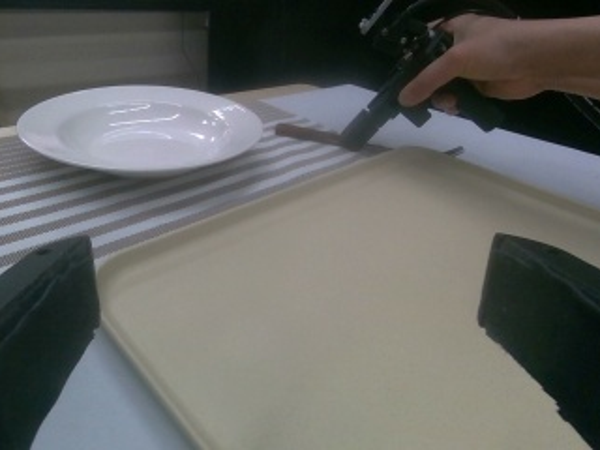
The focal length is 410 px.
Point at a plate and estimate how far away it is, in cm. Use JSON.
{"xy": [122, 130], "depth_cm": 40.7}
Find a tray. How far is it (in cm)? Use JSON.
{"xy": [291, 314], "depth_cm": 22.4}
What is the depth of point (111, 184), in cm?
33.2
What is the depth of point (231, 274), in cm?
24.8
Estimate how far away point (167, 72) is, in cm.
171.0
